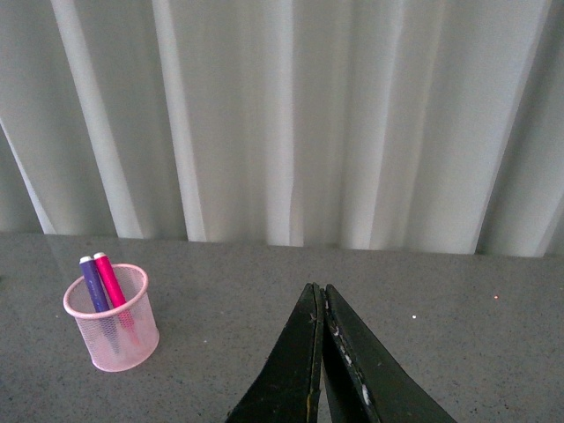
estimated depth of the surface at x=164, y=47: 48.5 cm
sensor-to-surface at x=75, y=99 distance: 59.7 cm
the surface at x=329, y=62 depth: 52.6 cm
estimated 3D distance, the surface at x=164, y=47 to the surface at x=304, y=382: 52.6 cm
